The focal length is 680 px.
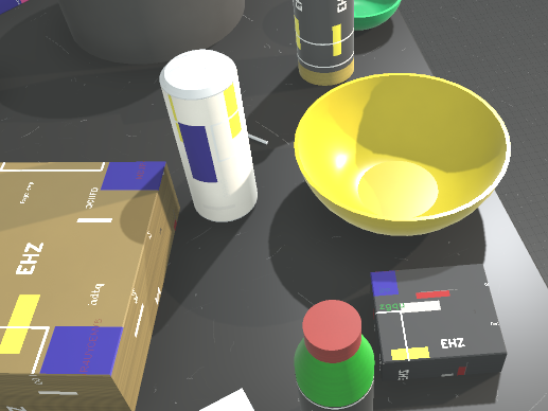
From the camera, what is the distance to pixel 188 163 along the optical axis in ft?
1.673

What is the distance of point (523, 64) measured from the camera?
2060 millimetres

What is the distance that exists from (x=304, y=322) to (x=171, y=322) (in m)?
0.178

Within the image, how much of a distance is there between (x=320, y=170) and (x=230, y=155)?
8.6 centimetres

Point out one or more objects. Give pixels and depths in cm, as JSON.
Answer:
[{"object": "box", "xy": [436, 322], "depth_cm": 44.2}, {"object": "bowl", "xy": [402, 153], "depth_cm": 58.0}, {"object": "can", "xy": [211, 132], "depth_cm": 47.8}]

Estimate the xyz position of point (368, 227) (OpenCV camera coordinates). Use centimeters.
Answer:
(6.8, 1.6, 48.4)

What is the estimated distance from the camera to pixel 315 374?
350 millimetres

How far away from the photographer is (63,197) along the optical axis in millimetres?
512

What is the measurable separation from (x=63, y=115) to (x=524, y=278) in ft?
1.458

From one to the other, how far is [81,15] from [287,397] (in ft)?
1.447

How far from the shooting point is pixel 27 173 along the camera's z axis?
0.533 metres

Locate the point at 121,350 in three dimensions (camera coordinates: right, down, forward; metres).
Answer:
(-0.095, 0.090, 0.426)

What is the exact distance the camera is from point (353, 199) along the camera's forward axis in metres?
0.550

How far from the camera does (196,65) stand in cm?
47.3

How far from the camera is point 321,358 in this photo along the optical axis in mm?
339
